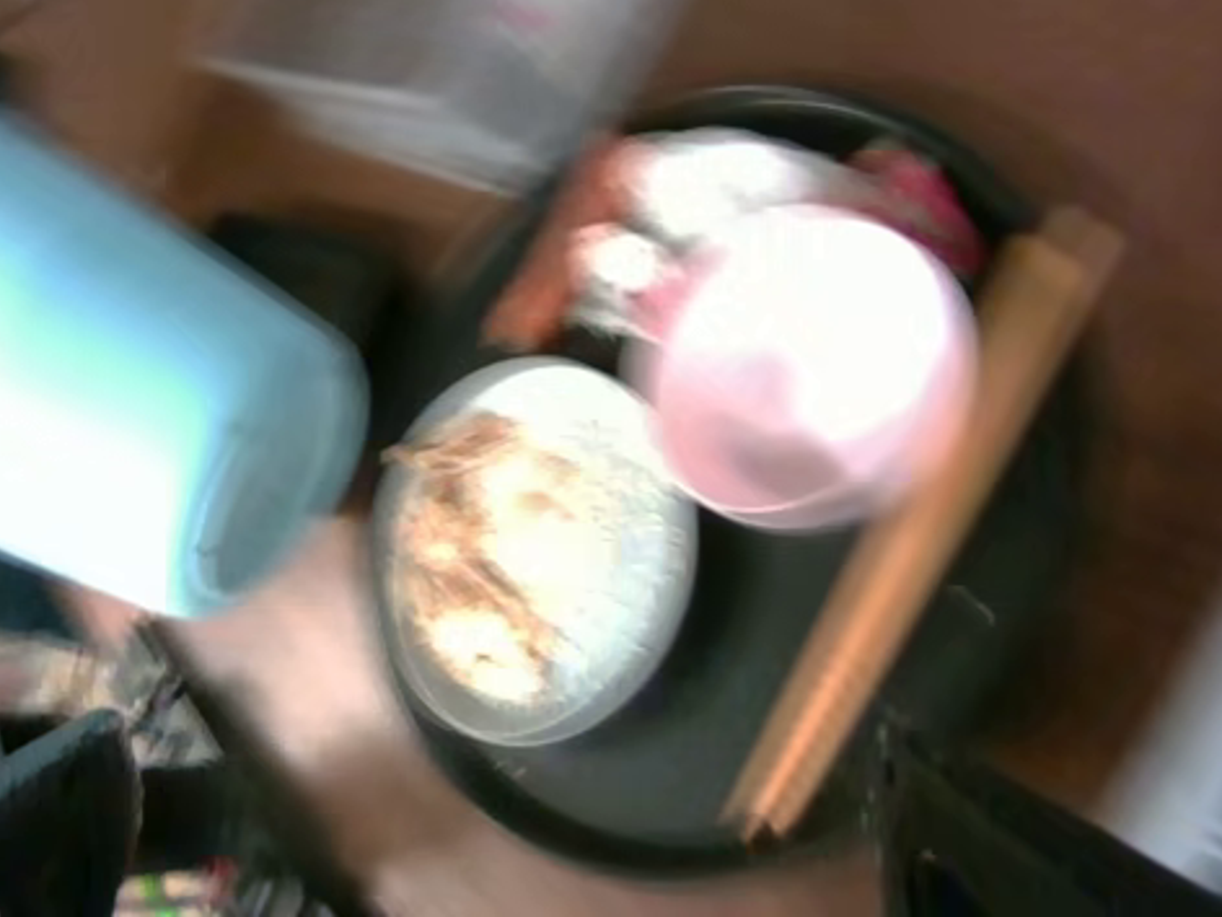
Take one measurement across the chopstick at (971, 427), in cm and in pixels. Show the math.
Physical span: about 25.8 cm
Endpoints: (765, 824), (1083, 213)
Apparent span = sqrt((1083 - 765)^2 + (824 - 213)^2) = 689 px
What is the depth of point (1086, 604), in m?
0.277
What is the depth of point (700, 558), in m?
0.371
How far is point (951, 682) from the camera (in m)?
0.294
